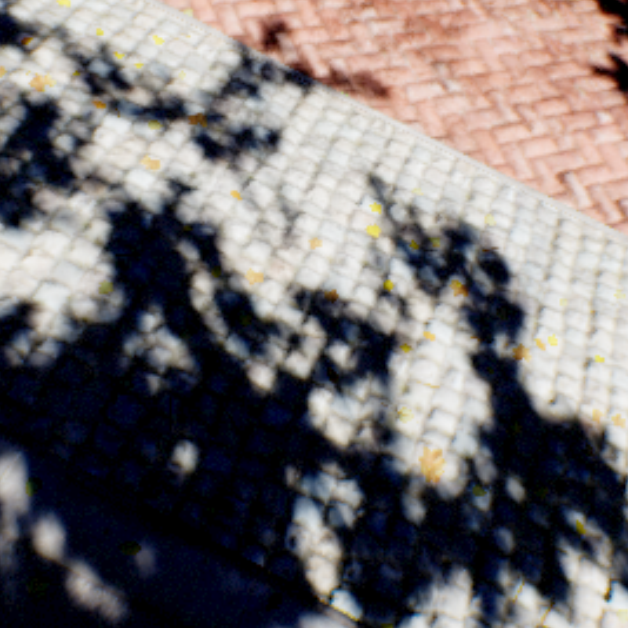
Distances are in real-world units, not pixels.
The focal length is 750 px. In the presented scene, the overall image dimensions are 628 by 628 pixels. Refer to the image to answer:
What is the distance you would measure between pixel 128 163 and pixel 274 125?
1106mm

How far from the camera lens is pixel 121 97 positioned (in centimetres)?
496

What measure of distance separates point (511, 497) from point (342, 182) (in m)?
2.25

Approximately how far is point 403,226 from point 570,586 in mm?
2319

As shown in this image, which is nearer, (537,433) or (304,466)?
(304,466)

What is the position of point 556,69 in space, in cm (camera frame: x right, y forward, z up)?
(206, 617, 210)

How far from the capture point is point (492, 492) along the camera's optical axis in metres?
4.44

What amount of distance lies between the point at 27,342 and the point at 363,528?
2.04m

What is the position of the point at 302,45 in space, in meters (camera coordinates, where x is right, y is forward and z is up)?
(-0.09, 5.67, 2.13)

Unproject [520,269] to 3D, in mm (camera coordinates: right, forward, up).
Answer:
(1436, 5247, 342)

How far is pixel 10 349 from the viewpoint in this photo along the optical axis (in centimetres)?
405

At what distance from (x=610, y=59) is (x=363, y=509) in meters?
4.53

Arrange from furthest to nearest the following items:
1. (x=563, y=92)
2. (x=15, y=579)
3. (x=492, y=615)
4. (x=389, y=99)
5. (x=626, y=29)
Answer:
(x=626, y=29), (x=563, y=92), (x=389, y=99), (x=492, y=615), (x=15, y=579)

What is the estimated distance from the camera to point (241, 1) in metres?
5.70

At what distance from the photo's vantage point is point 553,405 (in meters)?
4.79

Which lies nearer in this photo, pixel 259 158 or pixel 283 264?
pixel 283 264

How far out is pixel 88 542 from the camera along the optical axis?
3799 millimetres

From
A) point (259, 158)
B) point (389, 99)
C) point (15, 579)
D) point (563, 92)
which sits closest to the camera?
point (15, 579)

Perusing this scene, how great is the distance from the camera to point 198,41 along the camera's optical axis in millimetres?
5421

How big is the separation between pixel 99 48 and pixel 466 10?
313 centimetres

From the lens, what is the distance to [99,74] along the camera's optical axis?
5.01 metres

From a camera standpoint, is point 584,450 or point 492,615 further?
point 584,450

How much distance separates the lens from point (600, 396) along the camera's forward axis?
4929 mm
